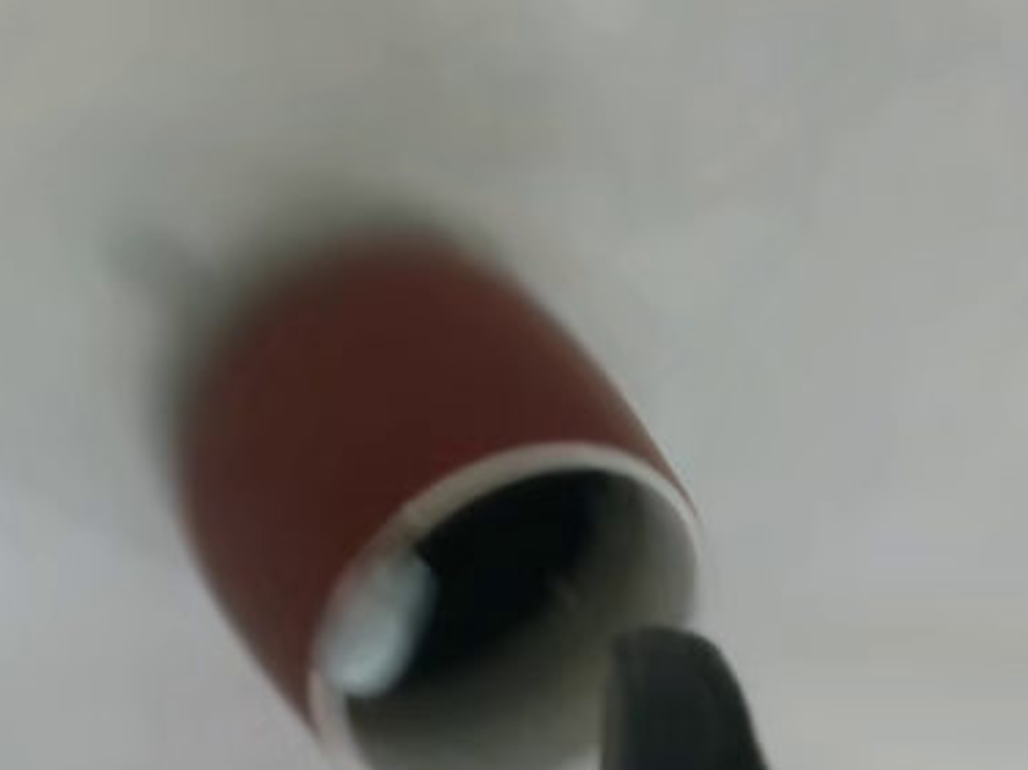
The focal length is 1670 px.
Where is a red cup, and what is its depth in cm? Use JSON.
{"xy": [393, 415], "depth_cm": 30.9}
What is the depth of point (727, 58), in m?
0.374
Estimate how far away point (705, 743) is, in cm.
10.7
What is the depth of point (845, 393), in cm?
42.9
